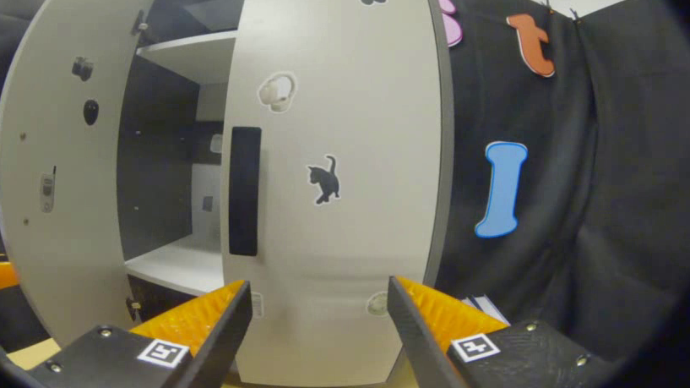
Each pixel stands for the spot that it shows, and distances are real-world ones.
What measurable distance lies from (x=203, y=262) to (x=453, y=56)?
837 mm

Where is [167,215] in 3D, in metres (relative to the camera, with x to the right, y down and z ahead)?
(-0.370, 0.059, 0.477)

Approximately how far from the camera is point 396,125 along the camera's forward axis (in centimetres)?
25.1

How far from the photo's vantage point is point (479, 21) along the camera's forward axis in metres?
0.578

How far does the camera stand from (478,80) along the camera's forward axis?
623 mm

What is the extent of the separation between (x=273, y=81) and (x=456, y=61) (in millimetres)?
616

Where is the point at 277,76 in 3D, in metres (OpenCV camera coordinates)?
(-0.065, -0.132, 0.237)

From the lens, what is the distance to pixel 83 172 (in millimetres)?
230

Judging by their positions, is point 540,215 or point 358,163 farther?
point 540,215

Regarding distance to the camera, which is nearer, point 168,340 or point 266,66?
point 168,340

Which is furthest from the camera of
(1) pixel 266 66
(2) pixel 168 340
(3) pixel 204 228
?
(3) pixel 204 228

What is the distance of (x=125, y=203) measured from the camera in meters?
0.338

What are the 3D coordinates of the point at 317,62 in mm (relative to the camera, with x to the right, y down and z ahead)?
(-24, -150, 239)

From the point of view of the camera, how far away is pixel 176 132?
47.2cm

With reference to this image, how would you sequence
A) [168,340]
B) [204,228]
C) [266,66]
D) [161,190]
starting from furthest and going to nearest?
[204,228]
[161,190]
[266,66]
[168,340]

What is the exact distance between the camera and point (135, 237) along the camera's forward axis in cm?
37.1

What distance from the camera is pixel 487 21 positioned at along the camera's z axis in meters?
0.574

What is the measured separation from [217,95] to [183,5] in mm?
259

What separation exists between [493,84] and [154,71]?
0.826 m

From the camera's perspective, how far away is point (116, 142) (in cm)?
29.5

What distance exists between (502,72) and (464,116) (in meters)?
0.208

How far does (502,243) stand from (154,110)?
959 millimetres
